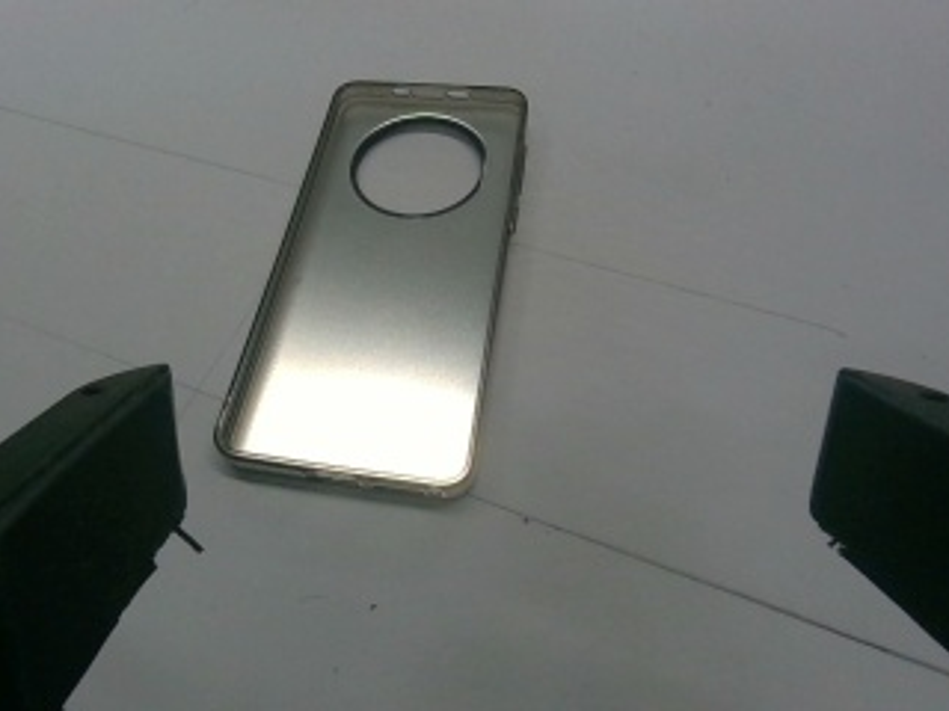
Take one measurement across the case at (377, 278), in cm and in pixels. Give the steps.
Actual size ≈ 8.3 cm
Endpoints: (275, 261), (500, 300)
Size in the image = √((500 − 275)² + (300 − 261)²) = 228 px
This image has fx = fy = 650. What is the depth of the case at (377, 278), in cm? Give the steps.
Depth = focal length × actual size ÷ size in the image = 650 × 8.3 ÷ 228 = 23.7 cm
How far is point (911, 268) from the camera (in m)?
0.215
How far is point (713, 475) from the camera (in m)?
0.186
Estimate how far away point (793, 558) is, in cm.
17.3
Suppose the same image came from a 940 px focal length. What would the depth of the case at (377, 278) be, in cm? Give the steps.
Depth = focal length × actual size ÷ size in the image = 940 × 8.3 ÷ 228 = 34.2 cm
